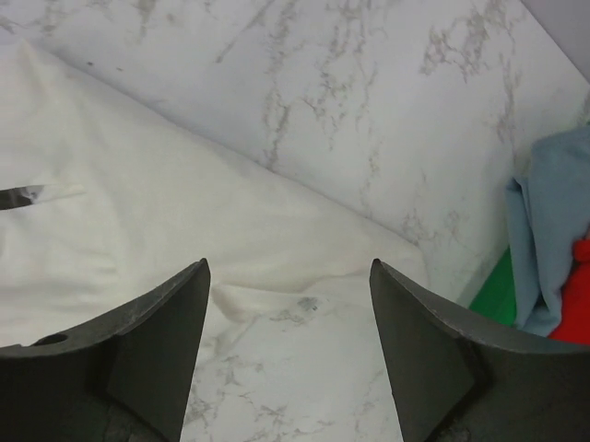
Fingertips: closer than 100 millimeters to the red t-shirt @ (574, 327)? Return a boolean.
False
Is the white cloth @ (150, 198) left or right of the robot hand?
Left.
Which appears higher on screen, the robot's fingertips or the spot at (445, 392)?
The robot's fingertips.
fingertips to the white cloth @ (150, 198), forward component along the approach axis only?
Approximately 131 millimeters.
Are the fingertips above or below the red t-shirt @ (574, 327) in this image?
Above.
